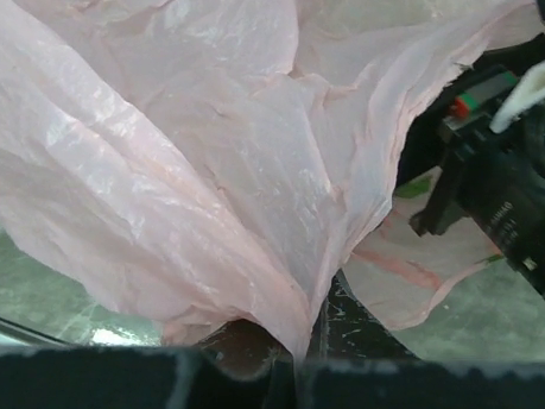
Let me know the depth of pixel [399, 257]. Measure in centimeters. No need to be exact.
roughly 30 centimeters
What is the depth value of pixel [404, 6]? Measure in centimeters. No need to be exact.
roughly 28 centimeters
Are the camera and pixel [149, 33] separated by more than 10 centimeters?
yes
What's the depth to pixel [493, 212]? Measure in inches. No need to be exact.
roughly 8 inches
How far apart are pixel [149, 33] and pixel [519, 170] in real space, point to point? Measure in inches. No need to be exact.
roughly 7 inches
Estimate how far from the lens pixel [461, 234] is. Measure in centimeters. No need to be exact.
roughly 29 centimeters
